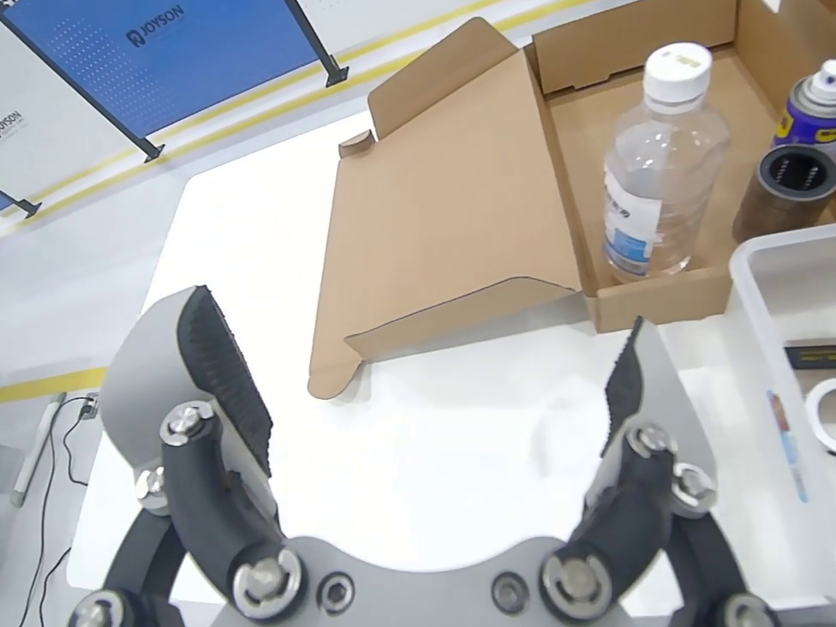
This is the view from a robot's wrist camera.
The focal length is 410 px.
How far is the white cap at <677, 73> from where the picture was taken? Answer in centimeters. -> 19.1 centimeters
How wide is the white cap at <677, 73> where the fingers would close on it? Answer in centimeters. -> 3.0 centimeters
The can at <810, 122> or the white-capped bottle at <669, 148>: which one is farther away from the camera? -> the can
